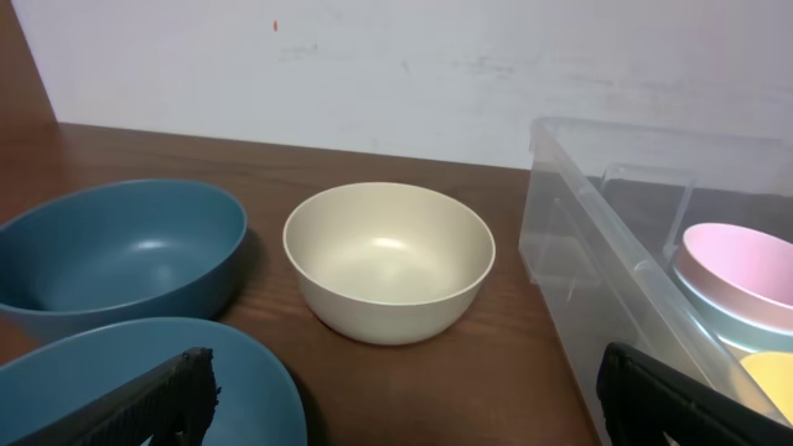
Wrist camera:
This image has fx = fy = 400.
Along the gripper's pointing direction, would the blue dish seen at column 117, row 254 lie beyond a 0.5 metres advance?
nope
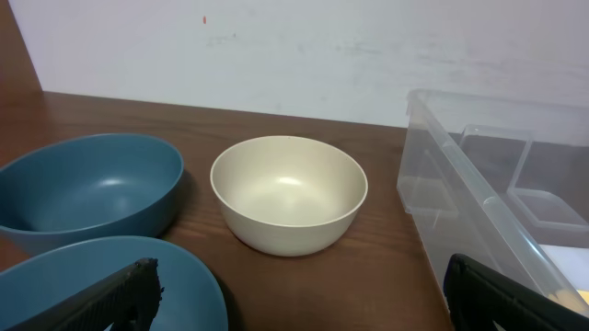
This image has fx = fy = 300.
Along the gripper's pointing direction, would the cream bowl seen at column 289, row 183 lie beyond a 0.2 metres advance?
yep
